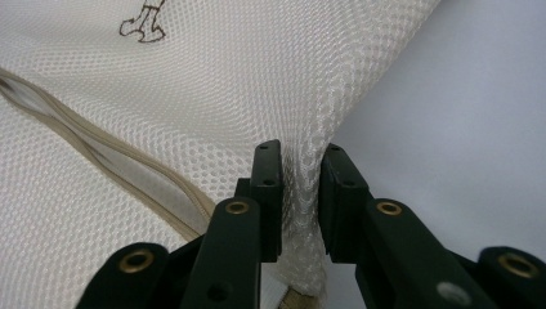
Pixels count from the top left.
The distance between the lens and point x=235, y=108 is 0.152 metres.
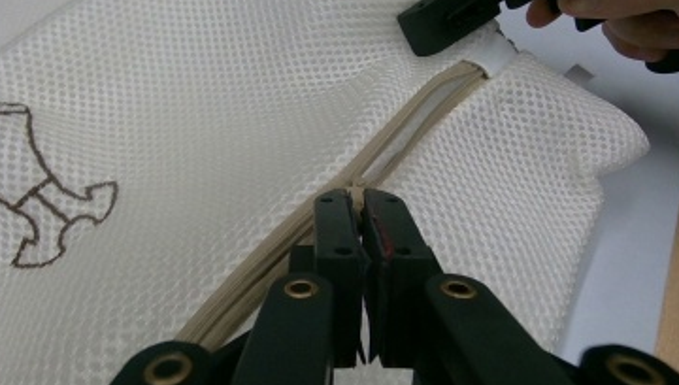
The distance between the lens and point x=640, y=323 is 0.197 metres.
